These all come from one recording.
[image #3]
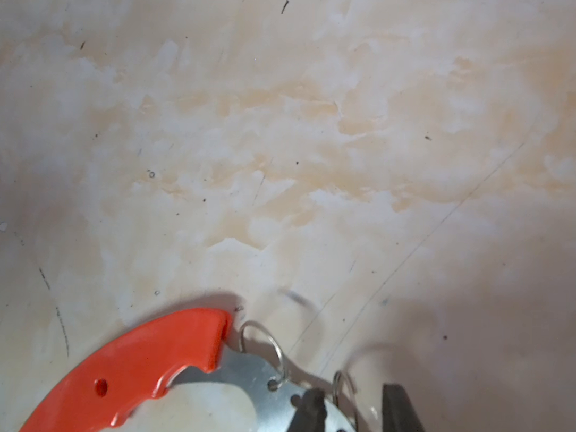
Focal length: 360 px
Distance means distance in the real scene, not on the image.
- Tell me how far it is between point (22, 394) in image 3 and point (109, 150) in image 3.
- Approximately 11.2 cm
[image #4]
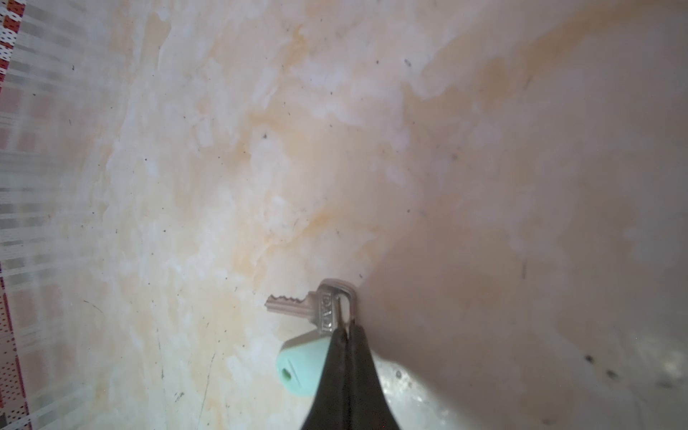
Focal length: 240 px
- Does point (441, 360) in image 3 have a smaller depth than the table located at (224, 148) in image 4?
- Yes
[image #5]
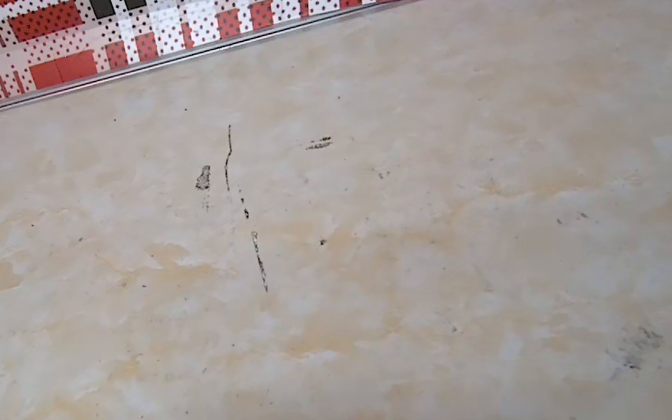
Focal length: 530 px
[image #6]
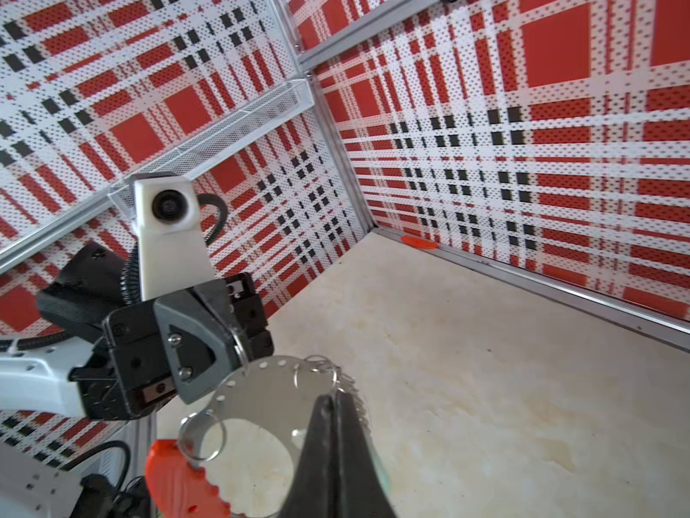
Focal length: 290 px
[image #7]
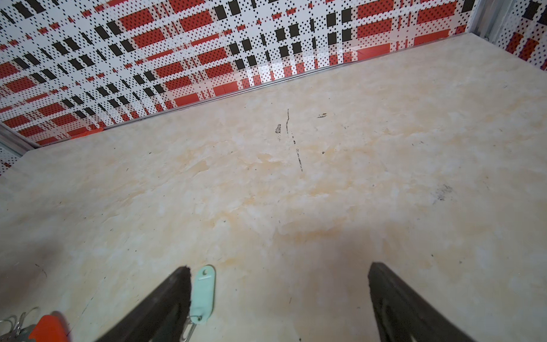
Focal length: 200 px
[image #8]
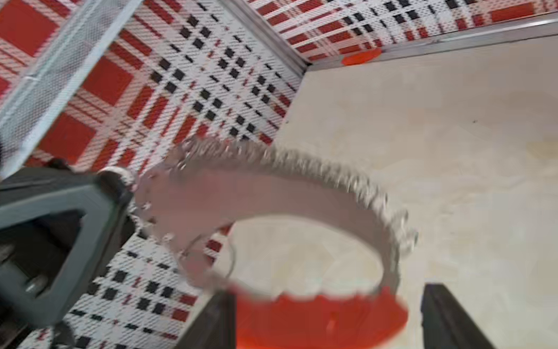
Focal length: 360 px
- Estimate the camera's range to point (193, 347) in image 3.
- Approximately 14.4 cm
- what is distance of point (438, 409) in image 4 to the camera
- Approximately 8.9 cm
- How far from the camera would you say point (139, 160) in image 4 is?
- Approximately 17.9 cm
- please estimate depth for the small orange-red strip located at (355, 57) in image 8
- Approximately 76.0 cm
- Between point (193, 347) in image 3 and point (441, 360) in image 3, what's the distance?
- Approximately 9.1 cm
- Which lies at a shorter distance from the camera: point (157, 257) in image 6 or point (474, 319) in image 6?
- Point (157, 257) in image 6
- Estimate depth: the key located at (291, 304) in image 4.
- Approximately 11.8 cm
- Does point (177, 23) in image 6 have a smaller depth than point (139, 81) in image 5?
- No
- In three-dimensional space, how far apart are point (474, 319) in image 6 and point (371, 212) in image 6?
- Approximately 48.1 cm
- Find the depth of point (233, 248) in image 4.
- Approximately 13.6 cm
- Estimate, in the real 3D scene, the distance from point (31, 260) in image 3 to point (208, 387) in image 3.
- Approximately 12.2 cm
